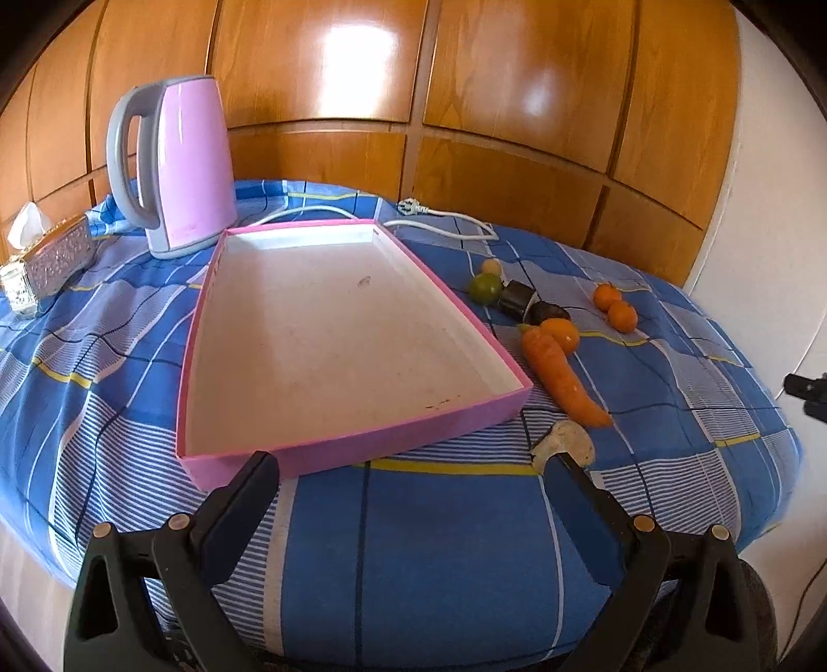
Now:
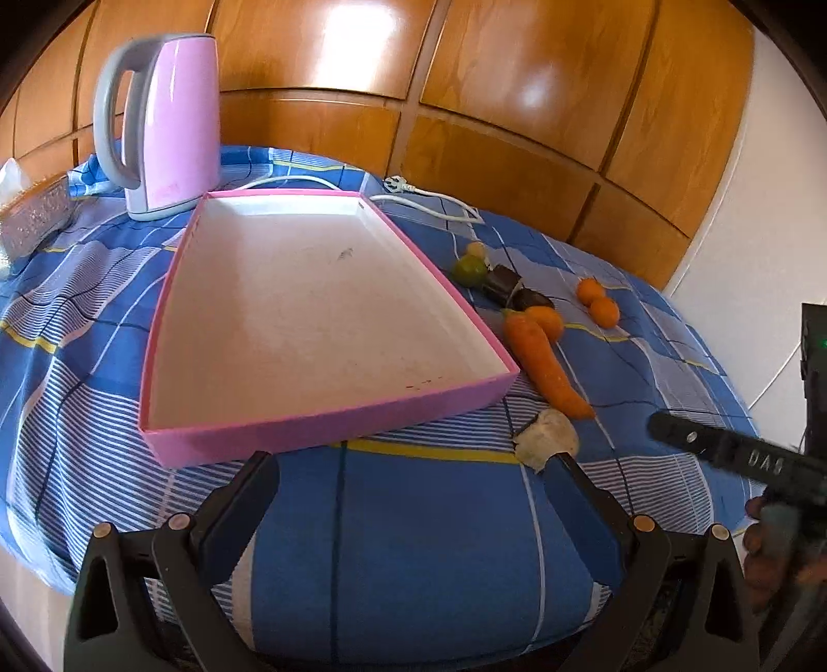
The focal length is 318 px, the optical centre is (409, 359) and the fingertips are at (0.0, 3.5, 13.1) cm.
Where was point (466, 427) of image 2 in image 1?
[484, 443]
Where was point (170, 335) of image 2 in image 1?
[201, 369]
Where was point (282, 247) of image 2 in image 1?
[302, 279]
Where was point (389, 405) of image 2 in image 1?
[409, 425]
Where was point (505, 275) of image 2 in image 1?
[519, 290]
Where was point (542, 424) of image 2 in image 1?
[556, 435]
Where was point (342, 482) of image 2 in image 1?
[366, 499]
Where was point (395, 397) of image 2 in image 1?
[415, 417]
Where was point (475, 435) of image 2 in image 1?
[493, 450]
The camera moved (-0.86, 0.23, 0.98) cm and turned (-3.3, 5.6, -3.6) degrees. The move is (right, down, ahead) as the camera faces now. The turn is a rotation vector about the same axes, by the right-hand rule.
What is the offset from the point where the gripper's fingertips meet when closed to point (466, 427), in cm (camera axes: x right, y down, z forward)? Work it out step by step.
In image 1: (484, 443)
Lens distortion: too large to triangulate
Depth by eye ~ 17.1 cm
Right of the camera ~ 3.2 cm
Down from the camera ~ 3.8 cm
Offset = (right, down, depth) - fingertips = (3.2, 3.8, 17.1) - (0.0, 3.5, 13.1) = (3.2, 0.3, 4.0) cm
Would the fingertips close on that exact spot? no
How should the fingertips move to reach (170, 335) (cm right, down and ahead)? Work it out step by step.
In image 1: (201, 369)
Lens distortion: too large to triangulate
Depth by eye ~ 15.3 cm
Right of the camera ~ -14.6 cm
Down from the camera ~ -1.5 cm
Offset = (right, down, depth) - fingertips = (-14.6, -1.5, 15.3) - (0.0, 3.5, 13.1) = (-14.6, -5.0, 2.2) cm
Would the fingertips close on that exact spot? no
